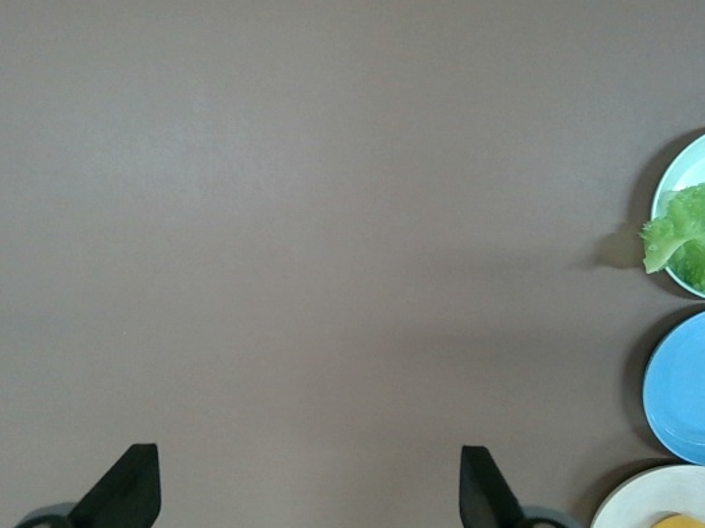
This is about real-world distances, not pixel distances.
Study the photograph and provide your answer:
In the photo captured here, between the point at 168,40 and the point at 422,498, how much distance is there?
2.051 ft

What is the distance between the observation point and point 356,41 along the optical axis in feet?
1.876

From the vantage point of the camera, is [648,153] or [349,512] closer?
[648,153]

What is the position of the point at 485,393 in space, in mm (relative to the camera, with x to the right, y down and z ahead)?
(162, 157, 619)

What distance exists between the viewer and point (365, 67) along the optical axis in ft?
1.888

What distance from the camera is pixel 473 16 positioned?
56.9 cm

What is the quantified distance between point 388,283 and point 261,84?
10.55 inches

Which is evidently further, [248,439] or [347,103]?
[248,439]

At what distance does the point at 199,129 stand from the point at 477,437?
1.627 ft

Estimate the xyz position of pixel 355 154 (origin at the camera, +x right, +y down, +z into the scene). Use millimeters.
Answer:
(3, -124, 587)

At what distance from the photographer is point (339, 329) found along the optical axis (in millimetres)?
610

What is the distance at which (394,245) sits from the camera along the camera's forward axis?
59.8 centimetres

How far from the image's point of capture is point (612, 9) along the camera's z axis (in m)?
0.567

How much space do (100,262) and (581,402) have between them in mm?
606

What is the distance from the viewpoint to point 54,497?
2.103 feet

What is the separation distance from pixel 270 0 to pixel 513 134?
30.8 centimetres

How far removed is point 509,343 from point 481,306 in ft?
0.187

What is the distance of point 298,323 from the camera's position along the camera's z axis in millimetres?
610

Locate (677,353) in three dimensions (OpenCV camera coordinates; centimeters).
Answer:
(38.3, 10.6, 60.0)

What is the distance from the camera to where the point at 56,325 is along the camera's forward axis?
0.614m

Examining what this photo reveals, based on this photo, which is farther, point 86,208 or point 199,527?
point 199,527
